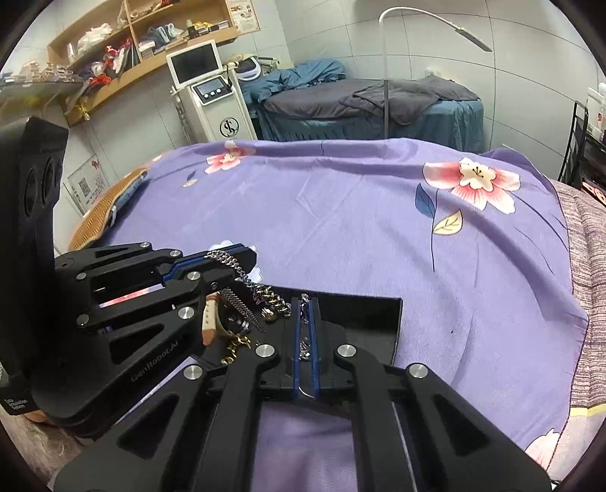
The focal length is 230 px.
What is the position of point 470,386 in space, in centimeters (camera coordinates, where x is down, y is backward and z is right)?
(10.8, -11.7, 12.9)

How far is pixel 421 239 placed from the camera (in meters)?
0.25

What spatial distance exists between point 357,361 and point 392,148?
424 millimetres

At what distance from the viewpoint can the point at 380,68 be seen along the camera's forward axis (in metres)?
1.24

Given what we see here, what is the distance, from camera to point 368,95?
0.72 m

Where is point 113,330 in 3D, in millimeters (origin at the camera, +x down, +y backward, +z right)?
(33, -64, -74)

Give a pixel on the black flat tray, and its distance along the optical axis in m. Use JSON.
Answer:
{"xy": [363, 313], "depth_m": 0.192}

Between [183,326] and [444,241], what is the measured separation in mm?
264

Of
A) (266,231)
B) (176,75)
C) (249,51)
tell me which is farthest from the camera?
(249,51)

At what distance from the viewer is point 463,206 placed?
0.24 meters

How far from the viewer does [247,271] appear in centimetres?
14.7

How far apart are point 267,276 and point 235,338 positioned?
94 mm

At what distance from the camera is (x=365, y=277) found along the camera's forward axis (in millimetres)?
243

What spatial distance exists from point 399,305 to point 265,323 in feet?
0.46

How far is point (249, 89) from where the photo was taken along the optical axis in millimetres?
1565

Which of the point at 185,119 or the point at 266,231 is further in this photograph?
the point at 185,119

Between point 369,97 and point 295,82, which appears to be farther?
point 295,82

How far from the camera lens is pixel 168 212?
0.50 m
